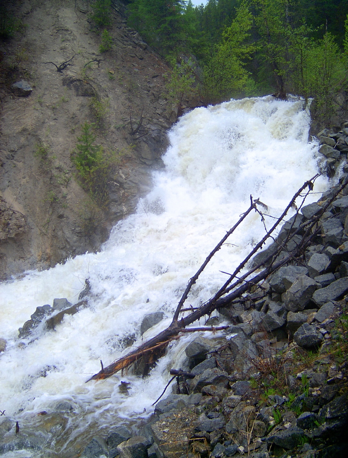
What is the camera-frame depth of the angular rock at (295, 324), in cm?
462.1
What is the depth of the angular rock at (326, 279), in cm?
510.5
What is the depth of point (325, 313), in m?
4.371
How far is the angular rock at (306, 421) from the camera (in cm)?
275.8
